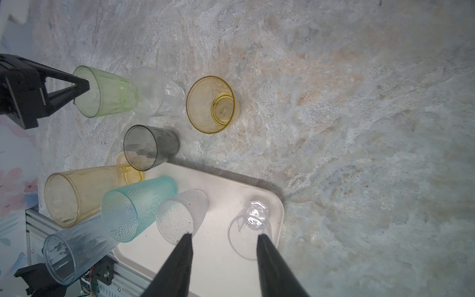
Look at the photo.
Need the farther of the tray and the tall amber tumbler seen at (x=75, y=189) from the camera.
the tray
Can you estimate how wide the pale blue tumbler seen at (x=131, y=203) actually is?
about 74 mm
The pale blue tumbler seen at (x=131, y=203) is how far from the camera?
about 250 mm
